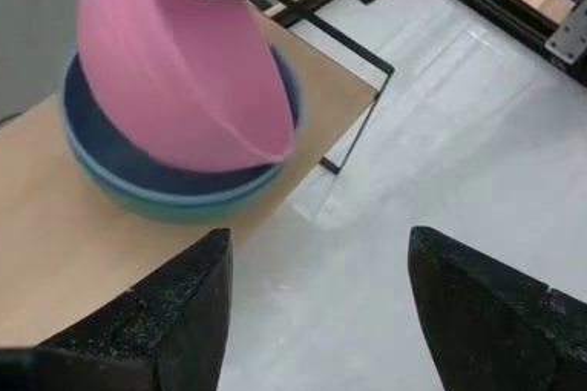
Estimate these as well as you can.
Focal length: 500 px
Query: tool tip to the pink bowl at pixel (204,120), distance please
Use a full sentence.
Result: The gap from the gripper tips to the pink bowl at pixel (204,120) is around 15.6 cm.
